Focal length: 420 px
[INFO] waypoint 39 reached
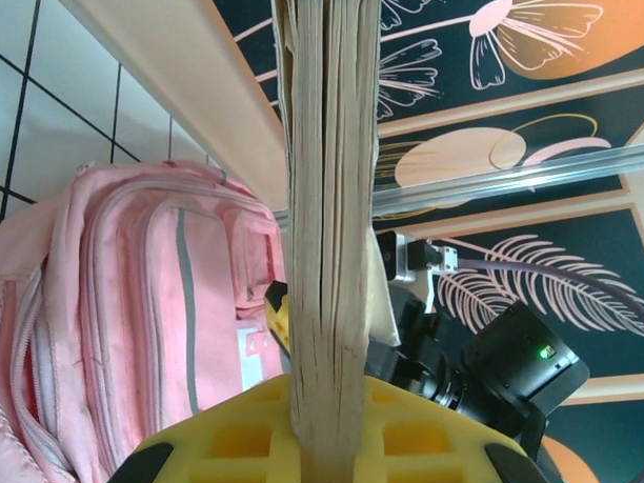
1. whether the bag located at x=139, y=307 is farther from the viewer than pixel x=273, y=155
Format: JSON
{"result": false}
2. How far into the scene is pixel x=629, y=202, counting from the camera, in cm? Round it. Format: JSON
{"result_cm": 83}
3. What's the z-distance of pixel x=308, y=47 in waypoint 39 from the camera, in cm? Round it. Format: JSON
{"result_cm": 6}
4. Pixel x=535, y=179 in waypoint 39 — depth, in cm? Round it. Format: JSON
{"result_cm": 87}
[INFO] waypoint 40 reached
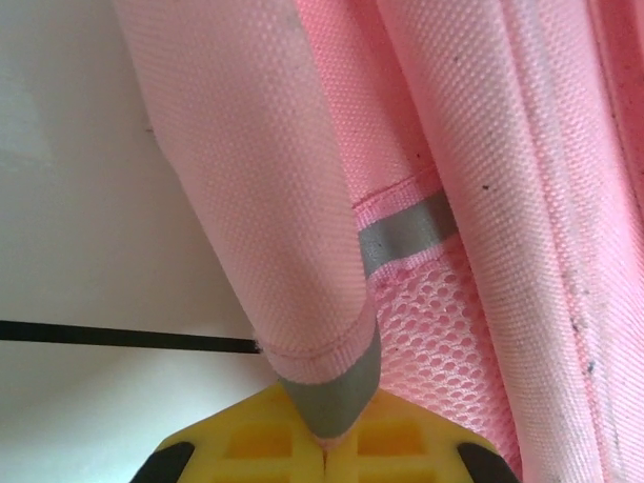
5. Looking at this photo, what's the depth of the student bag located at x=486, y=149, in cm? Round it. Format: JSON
{"result_cm": 7}
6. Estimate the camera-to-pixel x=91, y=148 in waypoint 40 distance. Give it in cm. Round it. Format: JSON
{"result_cm": 9}
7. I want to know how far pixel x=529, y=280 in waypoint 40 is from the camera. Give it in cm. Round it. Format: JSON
{"result_cm": 8}
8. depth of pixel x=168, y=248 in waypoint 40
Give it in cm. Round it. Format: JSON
{"result_cm": 10}
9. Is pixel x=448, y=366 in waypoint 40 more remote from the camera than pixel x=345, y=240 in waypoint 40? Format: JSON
{"result": true}
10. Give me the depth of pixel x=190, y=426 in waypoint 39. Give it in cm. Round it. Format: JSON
{"result_cm": 7}
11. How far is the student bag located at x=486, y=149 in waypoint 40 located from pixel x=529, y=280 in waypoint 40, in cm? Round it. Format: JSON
{"result_cm": 3}
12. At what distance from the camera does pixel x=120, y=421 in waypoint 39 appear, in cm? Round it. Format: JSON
{"result_cm": 28}
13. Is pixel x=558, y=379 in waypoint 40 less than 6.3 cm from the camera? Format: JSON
{"result": false}
